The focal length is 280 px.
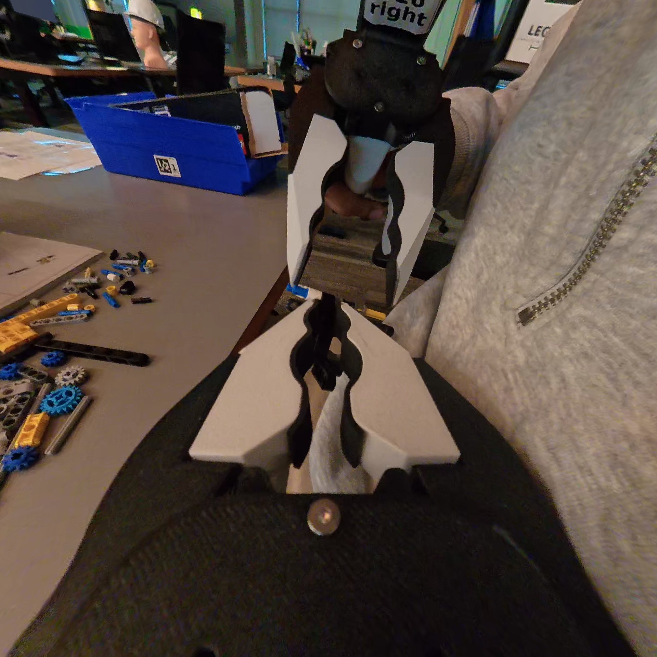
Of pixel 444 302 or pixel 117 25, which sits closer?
pixel 444 302

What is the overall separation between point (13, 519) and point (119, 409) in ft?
0.219

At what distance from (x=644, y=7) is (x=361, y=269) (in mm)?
1614

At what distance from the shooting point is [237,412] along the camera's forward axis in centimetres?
7.4

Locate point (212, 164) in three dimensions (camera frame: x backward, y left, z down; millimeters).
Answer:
(-454, 192, -270)

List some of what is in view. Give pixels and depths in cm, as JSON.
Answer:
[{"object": "blue bin", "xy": [170, 142], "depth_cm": 44.0}, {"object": "black beam", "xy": [324, 359], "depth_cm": 13.9}, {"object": "grey zipped hoodie", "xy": [551, 319], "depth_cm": 8.5}]

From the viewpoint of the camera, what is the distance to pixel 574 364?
0.070m

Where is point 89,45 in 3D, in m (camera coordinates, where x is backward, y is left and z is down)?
(-3.474, 3.017, -3.569)

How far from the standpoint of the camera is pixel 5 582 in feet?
0.416

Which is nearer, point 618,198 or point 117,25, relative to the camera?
point 618,198

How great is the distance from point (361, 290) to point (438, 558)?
150.2cm

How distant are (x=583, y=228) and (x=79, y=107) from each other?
0.664 metres

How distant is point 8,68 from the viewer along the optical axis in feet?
5.167

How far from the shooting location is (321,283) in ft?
4.991

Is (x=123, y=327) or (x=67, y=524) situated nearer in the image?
(x=67, y=524)

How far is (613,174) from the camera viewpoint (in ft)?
0.259

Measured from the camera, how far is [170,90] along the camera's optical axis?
2.371 metres

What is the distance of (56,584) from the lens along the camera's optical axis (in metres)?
0.128
